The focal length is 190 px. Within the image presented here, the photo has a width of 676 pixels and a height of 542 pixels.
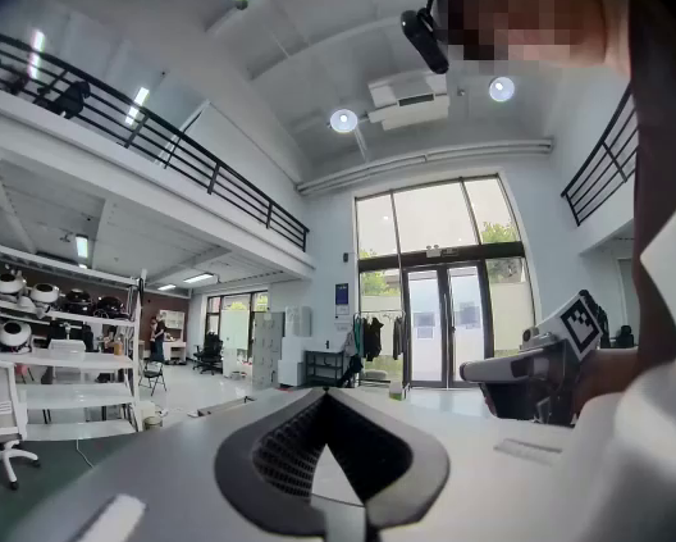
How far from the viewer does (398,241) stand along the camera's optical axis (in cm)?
416.0

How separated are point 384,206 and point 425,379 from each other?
12.784 feet

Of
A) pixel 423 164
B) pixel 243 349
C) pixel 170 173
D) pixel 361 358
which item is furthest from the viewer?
pixel 243 349

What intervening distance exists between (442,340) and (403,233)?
2.347 m

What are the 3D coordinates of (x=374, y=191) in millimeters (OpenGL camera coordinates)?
(914, 1977, -4655)

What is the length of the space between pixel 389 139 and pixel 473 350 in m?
4.989

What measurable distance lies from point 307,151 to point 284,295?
3.898 m

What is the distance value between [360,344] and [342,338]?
0.464 m

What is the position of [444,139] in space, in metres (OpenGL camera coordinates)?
(2.457, 3.043, -3.750)

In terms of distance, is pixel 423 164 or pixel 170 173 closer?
pixel 170 173

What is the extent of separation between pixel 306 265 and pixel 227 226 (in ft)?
6.873

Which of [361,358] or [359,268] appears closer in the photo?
[361,358]

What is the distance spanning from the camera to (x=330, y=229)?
181.78 inches

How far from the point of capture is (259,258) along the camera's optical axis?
3.124m

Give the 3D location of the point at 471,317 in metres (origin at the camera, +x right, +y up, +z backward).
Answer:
(2.552, -0.816, -3.220)

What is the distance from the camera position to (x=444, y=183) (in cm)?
410.0

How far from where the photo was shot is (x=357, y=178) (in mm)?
4432

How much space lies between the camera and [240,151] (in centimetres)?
319.9

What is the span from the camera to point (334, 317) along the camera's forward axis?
155.18 inches

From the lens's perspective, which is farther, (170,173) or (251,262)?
(251,262)

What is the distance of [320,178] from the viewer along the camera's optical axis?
4612 mm

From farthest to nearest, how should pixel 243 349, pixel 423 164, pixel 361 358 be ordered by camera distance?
1. pixel 243 349
2. pixel 423 164
3. pixel 361 358

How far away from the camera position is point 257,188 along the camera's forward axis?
3299 mm
